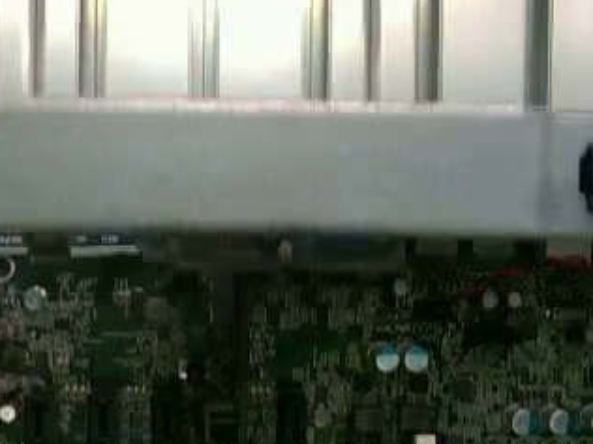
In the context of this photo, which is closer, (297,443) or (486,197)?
(486,197)

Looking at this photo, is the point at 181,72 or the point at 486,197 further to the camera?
the point at 181,72

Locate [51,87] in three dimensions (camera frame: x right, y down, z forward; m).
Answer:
(-0.085, -0.047, 0.253)

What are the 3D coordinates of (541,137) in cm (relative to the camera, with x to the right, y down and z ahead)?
(3.1, -1.1, 9.8)

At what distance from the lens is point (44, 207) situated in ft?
0.291

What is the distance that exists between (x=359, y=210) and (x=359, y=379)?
0.525 ft

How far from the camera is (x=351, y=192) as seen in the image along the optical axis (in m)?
0.094

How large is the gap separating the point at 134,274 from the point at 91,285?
0.015 m

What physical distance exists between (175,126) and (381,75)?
0.189 meters

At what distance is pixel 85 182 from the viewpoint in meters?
0.090

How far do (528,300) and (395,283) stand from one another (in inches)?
1.80

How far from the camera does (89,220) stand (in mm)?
90

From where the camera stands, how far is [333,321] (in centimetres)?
24.4

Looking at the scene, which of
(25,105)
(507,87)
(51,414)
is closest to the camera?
(25,105)

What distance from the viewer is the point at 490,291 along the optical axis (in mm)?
243

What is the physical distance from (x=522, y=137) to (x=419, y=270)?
153mm

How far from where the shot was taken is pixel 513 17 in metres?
0.278

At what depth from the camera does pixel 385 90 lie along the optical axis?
0.271 metres

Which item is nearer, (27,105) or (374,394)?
(27,105)

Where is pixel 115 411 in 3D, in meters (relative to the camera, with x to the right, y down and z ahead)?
(-0.059, 0.062, 0.233)

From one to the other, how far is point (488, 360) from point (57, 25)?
0.612ft

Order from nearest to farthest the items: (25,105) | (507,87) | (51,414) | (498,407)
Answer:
(25,105) < (51,414) < (498,407) < (507,87)

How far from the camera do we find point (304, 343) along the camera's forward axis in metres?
0.243
